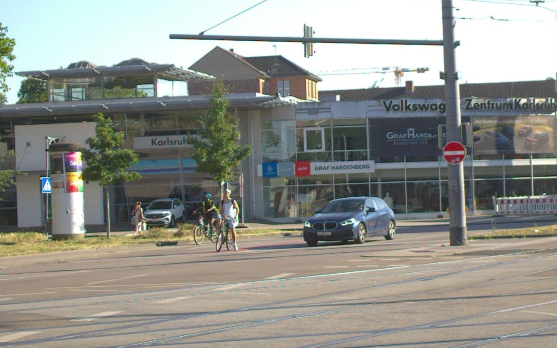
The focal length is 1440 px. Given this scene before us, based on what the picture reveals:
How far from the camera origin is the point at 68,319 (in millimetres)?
18997

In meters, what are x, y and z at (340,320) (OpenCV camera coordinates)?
(0.75, 1.77, 17.37)

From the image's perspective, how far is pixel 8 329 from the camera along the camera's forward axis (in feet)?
58.2

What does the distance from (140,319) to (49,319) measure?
4.22 ft

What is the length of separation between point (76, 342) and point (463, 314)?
16.3 ft

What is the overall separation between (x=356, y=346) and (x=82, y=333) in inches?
154

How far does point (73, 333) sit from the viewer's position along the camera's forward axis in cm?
1685

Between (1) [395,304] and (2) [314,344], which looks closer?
(2) [314,344]

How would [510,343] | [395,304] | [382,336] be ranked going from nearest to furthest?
1. [510,343]
2. [382,336]
3. [395,304]

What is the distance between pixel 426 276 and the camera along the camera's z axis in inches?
1022

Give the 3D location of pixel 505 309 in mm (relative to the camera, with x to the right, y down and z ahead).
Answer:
(2861, 1697, 18084)

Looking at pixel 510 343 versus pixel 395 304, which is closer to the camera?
pixel 510 343

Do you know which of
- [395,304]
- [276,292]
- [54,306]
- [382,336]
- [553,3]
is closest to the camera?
[382,336]

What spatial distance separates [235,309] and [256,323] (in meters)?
2.35

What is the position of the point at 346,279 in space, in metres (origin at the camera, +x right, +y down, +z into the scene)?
(1.23, 1.90, 25.98)

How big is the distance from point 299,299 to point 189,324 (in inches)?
158

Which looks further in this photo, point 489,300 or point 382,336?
point 489,300

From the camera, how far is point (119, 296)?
76.6ft

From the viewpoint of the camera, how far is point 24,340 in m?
16.1

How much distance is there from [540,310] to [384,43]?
69.9ft

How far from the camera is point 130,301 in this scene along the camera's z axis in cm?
2209

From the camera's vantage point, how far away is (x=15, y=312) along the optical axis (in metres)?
20.6

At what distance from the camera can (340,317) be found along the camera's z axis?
1776 cm
